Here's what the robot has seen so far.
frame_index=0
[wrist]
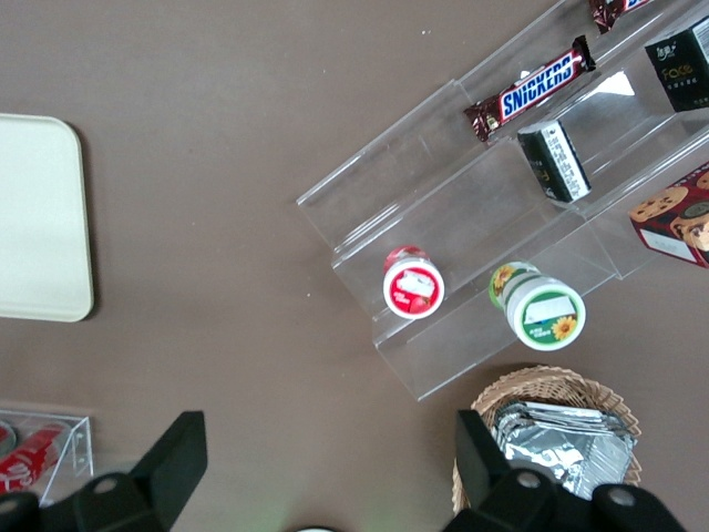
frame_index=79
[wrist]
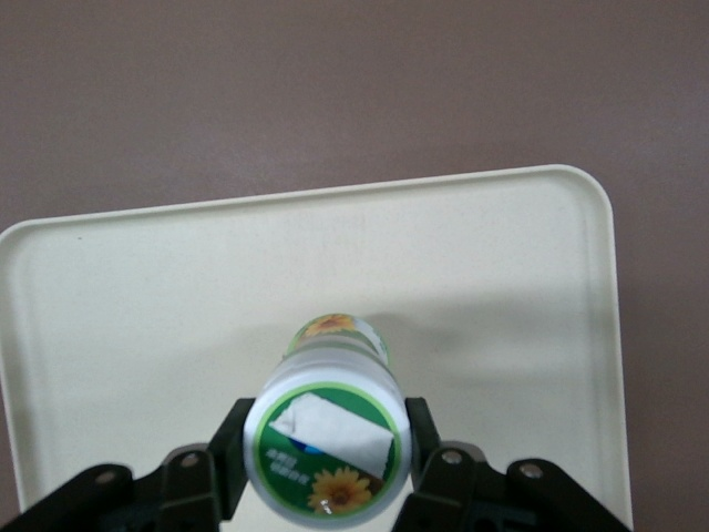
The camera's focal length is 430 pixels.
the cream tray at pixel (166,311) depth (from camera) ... 27.5 cm
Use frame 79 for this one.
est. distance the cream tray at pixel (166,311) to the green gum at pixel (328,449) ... 18.7 cm
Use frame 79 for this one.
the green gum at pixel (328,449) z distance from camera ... 13.0 cm
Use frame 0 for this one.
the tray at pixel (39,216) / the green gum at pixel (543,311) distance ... 61.2 cm
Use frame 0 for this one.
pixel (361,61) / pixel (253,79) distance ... 13.1 cm
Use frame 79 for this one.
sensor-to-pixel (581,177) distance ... 25.8 cm
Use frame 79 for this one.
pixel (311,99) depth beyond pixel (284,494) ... 13.6 cm
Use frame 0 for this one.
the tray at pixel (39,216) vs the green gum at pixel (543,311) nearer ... the green gum
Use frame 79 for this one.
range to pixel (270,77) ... 26.7 cm
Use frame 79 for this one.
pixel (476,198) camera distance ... 26.8 cm
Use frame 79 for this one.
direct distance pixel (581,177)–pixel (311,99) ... 17.3 cm
